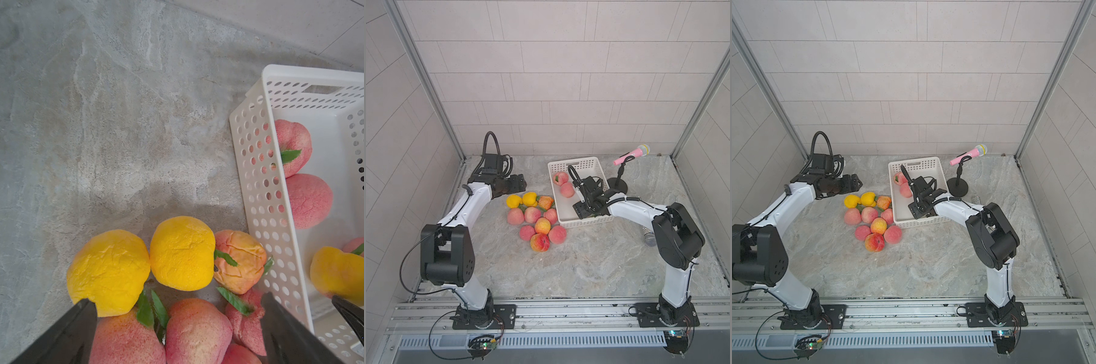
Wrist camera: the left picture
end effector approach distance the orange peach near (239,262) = 3.8 in
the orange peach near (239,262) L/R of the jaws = Right
